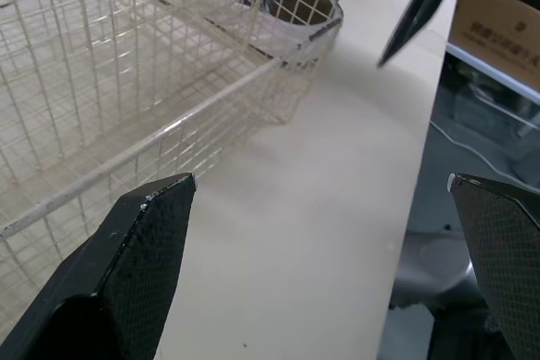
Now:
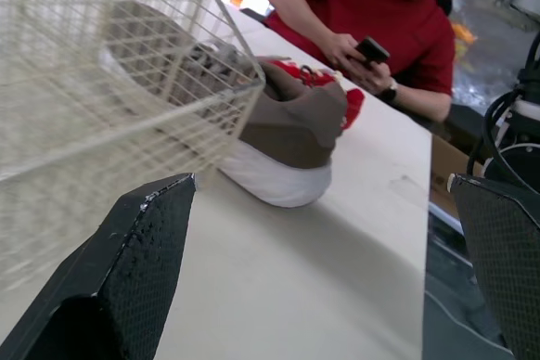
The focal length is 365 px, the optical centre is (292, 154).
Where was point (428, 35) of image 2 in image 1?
out of view
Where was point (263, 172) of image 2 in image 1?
[273, 33]
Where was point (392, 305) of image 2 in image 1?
[393, 134]
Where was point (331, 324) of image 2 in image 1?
[338, 148]
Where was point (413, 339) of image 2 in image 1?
[410, 157]
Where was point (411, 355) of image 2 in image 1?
[407, 169]
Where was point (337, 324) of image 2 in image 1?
[342, 148]
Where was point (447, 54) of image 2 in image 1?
out of view
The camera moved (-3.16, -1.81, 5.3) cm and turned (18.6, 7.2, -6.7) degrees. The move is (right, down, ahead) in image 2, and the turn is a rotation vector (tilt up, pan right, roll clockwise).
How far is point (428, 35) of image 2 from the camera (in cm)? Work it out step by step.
In image 1: out of view, so can't triangulate
Depth by eye ≈ 107.4 cm
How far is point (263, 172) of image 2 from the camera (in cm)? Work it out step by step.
In image 1: (273, 33)
Lens distortion: small
Corrected for the turn = (273, 33) rotated by (-18.6, -7.2, 6.7) degrees = (235, 151)
Shift in x = 235 - 263 = -28 px
Pixels from centre = 235 - 292 = -57 px
Depth = (focal length · move right - pixels from centre · move ahead) / shift = (365 · (-3.16) - (-57) · 5.3) / (-28) = (-1153.4 - (-302.1)) / (-28) = -851.3 / (-28) = 30.4 cm
